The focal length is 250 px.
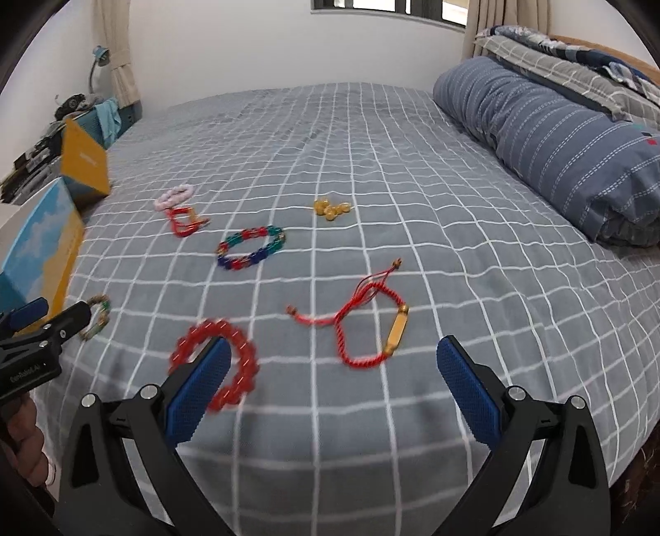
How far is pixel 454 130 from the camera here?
66.1 centimetres

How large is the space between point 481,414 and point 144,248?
0.342 metres

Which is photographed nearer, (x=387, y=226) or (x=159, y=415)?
(x=159, y=415)

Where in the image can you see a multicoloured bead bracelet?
(251, 247)

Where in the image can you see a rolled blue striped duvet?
(557, 140)

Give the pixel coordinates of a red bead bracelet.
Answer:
[246, 367]

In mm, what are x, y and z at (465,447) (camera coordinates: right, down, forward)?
(82, 115, 118)

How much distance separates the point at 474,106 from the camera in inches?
21.06

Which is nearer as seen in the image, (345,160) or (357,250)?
(357,250)

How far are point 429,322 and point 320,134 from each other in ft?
1.760

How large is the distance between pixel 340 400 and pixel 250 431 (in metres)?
0.062

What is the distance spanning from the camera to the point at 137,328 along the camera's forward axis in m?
0.174

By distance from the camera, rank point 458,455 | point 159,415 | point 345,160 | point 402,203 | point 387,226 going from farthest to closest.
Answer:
1. point 345,160
2. point 402,203
3. point 387,226
4. point 458,455
5. point 159,415

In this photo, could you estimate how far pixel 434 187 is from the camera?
35.0 cm

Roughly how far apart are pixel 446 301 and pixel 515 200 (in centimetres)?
26.3

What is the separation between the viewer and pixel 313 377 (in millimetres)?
160

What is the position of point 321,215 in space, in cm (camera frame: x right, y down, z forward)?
(-1.9, -6.1, 28.8)

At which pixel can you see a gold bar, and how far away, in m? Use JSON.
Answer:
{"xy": [397, 330], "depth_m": 0.182}

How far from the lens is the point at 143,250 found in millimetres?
241

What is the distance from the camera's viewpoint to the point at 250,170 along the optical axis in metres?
0.396

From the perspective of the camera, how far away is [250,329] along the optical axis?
0.184 m
